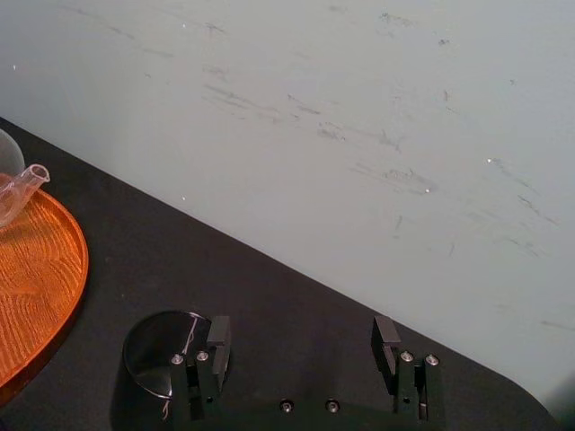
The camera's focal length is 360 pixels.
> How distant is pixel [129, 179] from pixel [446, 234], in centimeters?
40.7 centimeters
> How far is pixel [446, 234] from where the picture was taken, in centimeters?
38.2 centimeters
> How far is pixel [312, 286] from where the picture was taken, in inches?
16.5 inches
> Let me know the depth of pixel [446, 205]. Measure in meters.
0.371 meters
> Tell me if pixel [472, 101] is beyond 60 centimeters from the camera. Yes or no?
No
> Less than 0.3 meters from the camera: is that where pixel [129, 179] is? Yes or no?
No
